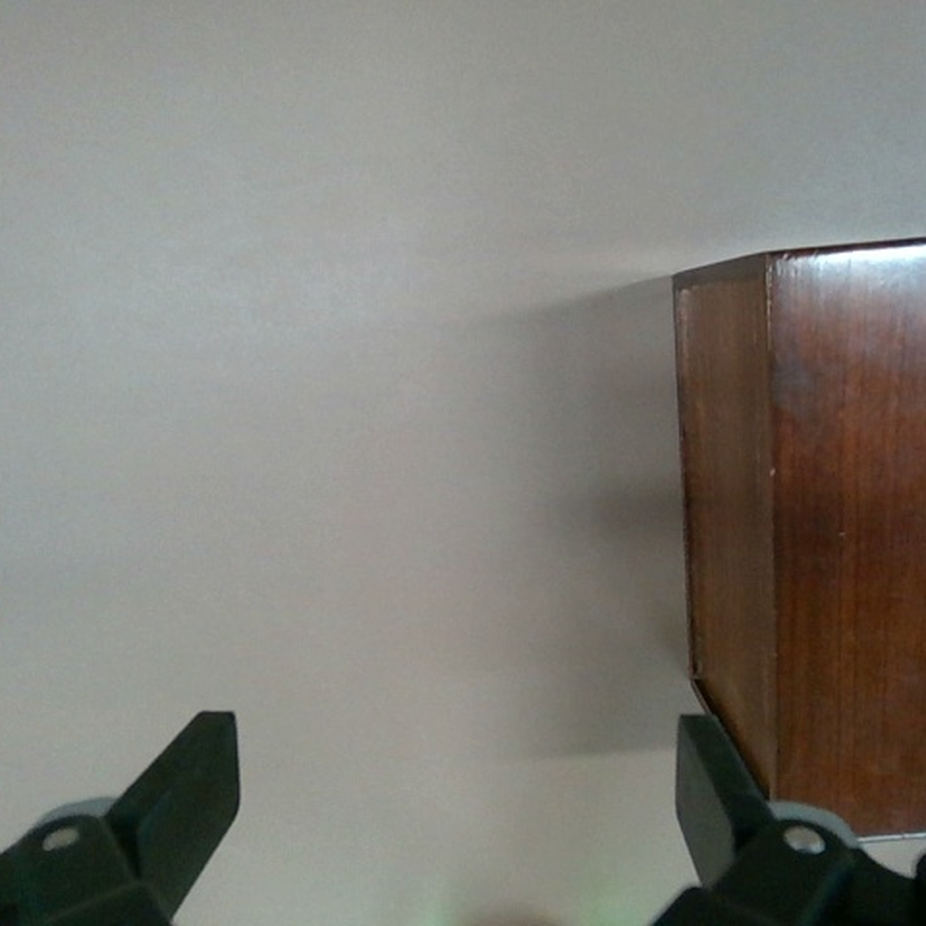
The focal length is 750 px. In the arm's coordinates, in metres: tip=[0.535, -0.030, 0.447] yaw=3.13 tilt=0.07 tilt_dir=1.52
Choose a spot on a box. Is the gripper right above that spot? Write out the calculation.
Box: at (923, 543)
Where the gripper would land: (493, 458)
Offset right in the picture ≈ 0.238 m
Offset up in the picture ≈ -0.020 m
Picture right, in the arm's axes = (cos(yaw), sin(yaw)) = (cos(3.13), sin(3.13)) = (-1.000, 0.012)
Picture up, in the arm's axes = (-sin(yaw), cos(yaw)) = (-0.012, -1.000)
Move = offset right × picture right + offset up × picture up = 0.238 × (-1.000, 0.012) + (-0.020) × (-0.012, -1.000) = (-0.238, 0.023) m
New position = tip + move = (0.535, -0.030) + (-0.238, 0.023) = (0.297, -0.007) m
Length of the move = √((-0.238)² + 0.023²) = 0.239 m
Lined up (within 0.02 m)? 0.239 ≥ 0.02, so no
